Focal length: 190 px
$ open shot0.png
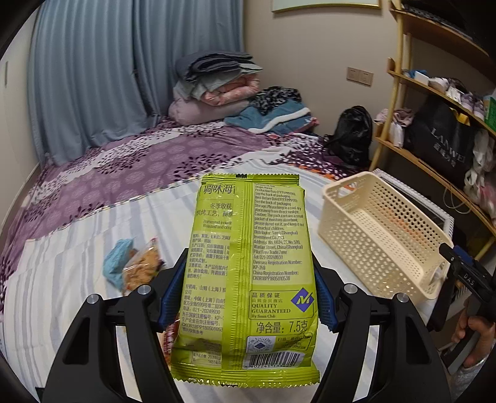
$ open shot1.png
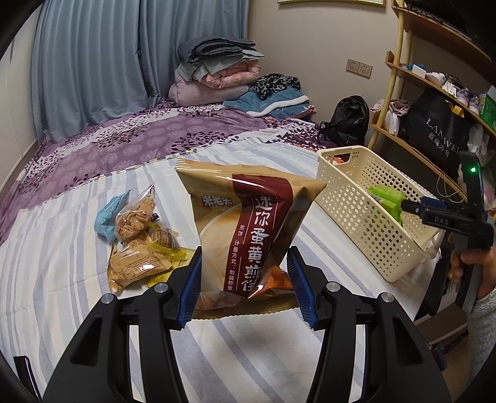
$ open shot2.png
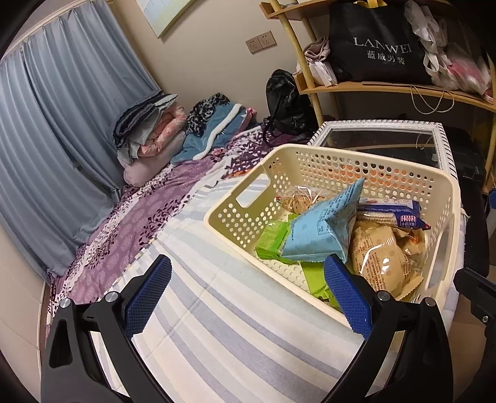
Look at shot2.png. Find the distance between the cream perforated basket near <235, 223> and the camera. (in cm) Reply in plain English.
The distance between the camera and the cream perforated basket near <235, 223> comes out to 29.3 cm.

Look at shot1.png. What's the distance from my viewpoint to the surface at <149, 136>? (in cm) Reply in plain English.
Judging by eye, the surface at <149, 136> is 82.1 cm from the camera.

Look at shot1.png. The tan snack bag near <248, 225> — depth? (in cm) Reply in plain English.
The z-distance from the camera to the tan snack bag near <248, 225> is 9.6 cm.

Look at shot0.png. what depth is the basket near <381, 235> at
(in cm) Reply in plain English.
The camera is separated from the basket near <381, 235> by 36.7 cm.

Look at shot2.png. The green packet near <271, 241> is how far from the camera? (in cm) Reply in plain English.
Along the camera's viewing axis, the green packet near <271, 241> is 28.0 cm out.

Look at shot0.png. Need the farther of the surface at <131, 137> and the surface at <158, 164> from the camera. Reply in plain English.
Given the surface at <131, 137> and the surface at <158, 164>, the farther one from the lens is the surface at <131, 137>.

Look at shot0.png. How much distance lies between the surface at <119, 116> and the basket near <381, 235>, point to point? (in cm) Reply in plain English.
The segment joining the surface at <119, 116> and the basket near <381, 235> has a length of 160.4 cm.

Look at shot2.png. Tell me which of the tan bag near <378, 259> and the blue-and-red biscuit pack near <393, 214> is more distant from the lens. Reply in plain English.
Of the two, the tan bag near <378, 259> and the blue-and-red biscuit pack near <393, 214>, the farther is the blue-and-red biscuit pack.

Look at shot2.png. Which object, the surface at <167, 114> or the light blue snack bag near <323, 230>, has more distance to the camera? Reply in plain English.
Given the surface at <167, 114> and the light blue snack bag near <323, 230>, the farther one from the lens is the surface at <167, 114>.

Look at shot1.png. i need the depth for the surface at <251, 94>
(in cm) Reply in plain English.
The image puts the surface at <251, 94> at a depth of 122.1 cm.

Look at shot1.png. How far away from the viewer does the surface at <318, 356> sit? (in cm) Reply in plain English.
From the lens, the surface at <318, 356> is about 16.7 cm away.

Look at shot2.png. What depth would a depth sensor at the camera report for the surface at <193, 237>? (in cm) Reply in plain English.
Seen from the camera, the surface at <193, 237> lies at a depth of 43.7 cm.

